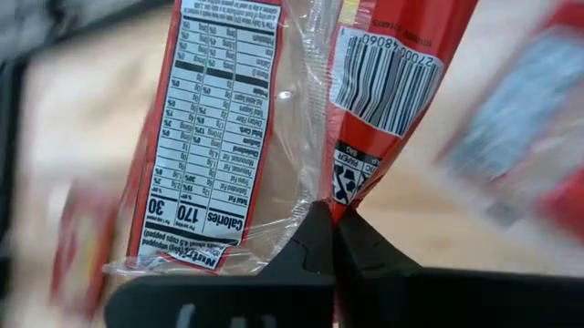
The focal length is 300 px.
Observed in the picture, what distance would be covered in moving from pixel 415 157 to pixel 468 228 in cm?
5.3

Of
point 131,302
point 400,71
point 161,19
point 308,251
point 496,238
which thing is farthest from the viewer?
point 161,19

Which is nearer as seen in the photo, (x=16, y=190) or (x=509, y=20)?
(x=509, y=20)

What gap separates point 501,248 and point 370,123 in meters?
0.122

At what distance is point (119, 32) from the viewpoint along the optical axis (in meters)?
0.390

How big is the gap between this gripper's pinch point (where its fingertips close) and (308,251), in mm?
41

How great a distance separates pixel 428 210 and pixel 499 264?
0.147 feet

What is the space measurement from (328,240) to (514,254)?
0.450 ft

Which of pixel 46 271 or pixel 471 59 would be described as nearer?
pixel 471 59

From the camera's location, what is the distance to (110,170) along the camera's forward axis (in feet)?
1.185

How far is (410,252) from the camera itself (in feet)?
0.595

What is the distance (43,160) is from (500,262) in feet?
1.828

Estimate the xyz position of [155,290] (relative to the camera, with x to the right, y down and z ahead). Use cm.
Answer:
(-1.6, 1.5, 3.4)

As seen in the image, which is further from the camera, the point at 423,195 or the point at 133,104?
the point at 133,104

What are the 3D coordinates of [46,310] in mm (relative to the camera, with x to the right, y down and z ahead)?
(-322, 189, 381)

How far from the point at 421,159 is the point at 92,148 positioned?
39.7cm

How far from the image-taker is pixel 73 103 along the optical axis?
0.419m

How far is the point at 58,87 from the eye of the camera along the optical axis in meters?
0.441

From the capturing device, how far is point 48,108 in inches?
17.57

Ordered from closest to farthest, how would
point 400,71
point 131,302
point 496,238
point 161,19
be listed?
point 131,302, point 400,71, point 496,238, point 161,19

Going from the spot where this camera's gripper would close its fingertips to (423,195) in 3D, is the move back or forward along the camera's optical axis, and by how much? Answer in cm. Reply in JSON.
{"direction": "forward", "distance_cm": 7.3}

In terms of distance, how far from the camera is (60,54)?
45.1cm

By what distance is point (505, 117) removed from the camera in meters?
0.186

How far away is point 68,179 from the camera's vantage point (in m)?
0.397

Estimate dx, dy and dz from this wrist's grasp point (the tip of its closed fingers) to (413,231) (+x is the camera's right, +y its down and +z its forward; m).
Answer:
(0.064, 0.023, 0.073)

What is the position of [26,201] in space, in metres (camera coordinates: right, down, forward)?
(-0.397, 0.055, 0.435)

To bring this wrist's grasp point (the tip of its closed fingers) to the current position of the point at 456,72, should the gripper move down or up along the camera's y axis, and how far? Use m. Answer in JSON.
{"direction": "up", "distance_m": 0.082}
